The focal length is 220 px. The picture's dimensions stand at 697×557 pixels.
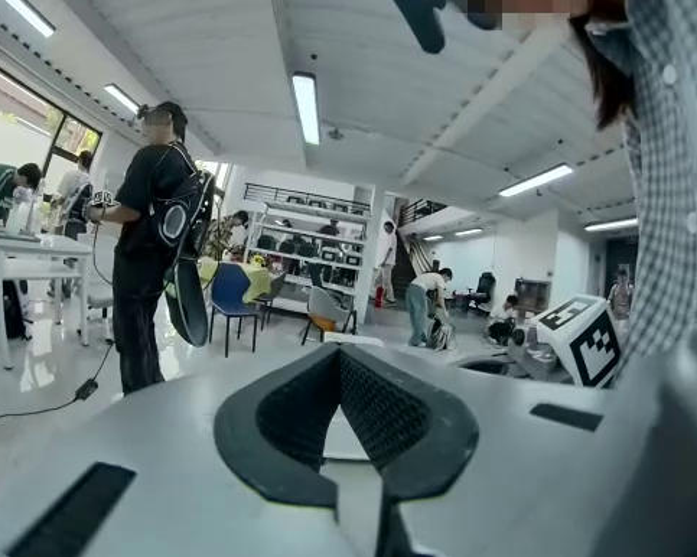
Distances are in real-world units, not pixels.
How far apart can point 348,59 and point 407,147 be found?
1666 mm

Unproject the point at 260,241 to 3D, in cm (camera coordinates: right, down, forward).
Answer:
(-142.3, -57.2, 330.2)

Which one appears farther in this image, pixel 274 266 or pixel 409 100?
pixel 274 266

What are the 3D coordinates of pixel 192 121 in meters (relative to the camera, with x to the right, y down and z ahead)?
(-2.457, -2.387, 2.366)

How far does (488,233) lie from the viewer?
549.1cm

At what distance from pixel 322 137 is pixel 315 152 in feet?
1.757

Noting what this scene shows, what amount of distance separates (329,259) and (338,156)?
181.5 cm

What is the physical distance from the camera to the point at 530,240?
4195 millimetres

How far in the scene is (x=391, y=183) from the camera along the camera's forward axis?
3.918 m

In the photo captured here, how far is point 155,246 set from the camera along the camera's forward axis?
0.735m

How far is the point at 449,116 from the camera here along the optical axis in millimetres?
1921

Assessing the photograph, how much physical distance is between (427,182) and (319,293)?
3.268m

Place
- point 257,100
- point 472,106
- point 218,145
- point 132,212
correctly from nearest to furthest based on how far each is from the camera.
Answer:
point 132,212, point 472,106, point 257,100, point 218,145

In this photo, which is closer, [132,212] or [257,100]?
[132,212]

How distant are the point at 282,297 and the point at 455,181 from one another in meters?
3.797

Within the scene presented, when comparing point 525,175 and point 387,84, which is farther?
point 525,175

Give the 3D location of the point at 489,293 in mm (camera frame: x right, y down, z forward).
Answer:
(3715, 491, 5290)

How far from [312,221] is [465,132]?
2.776 m

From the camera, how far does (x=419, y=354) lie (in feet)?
9.659

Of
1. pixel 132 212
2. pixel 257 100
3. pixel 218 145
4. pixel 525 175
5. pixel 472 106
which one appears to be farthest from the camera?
pixel 218 145

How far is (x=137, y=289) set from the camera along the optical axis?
2.413 feet

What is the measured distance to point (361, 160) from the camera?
3451 millimetres

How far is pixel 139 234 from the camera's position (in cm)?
68.5
